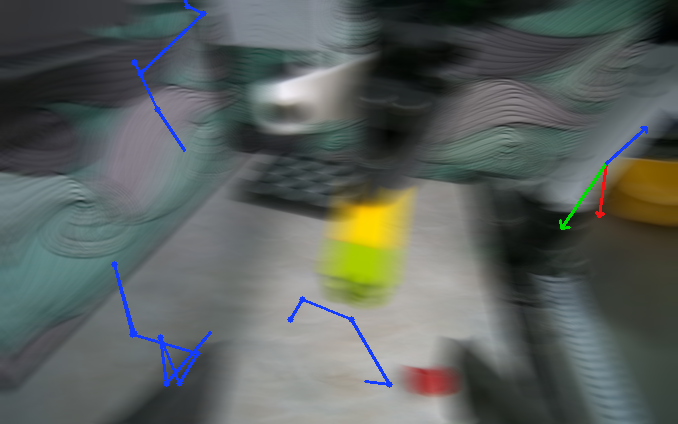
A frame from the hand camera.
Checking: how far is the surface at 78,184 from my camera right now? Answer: 41.5 cm.
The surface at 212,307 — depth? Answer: 41.6 cm.
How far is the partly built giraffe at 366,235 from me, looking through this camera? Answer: 14.3 cm.
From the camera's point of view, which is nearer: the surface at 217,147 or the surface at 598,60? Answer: The surface at 598,60.
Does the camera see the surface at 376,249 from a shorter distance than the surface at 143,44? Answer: Yes.
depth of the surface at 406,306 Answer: 41.6 cm.
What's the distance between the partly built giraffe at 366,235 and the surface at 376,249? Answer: 1.0 cm.
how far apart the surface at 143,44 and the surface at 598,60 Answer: 94.8 cm.
